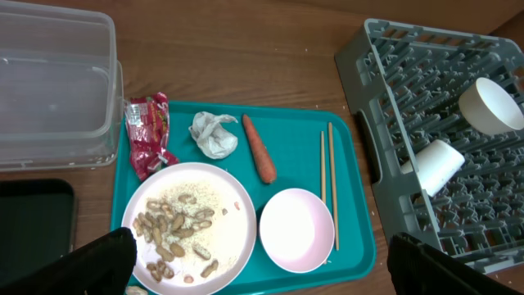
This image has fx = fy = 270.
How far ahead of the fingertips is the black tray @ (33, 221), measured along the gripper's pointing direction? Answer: Looks like 192 mm.
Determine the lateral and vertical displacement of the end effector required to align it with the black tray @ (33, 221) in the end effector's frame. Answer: Shift 295 mm left and 163 mm down.
